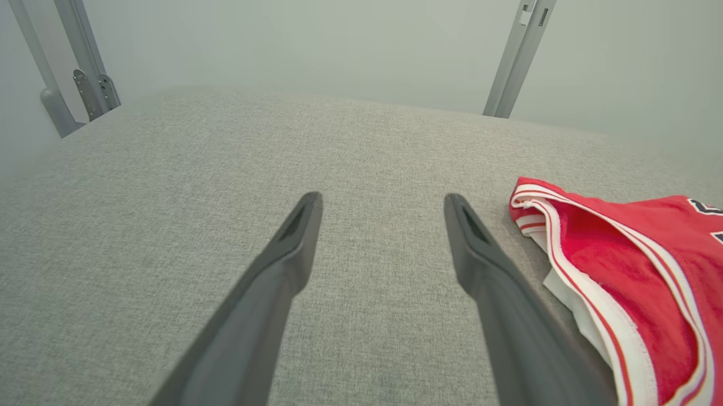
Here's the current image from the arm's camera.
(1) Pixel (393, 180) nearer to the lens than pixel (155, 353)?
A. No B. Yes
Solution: A
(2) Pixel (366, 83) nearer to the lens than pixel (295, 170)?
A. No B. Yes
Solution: A
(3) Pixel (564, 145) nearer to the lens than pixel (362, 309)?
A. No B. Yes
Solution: A
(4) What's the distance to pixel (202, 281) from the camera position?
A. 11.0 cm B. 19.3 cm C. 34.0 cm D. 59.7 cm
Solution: B
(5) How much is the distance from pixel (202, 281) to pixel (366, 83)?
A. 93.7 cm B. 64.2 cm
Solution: B
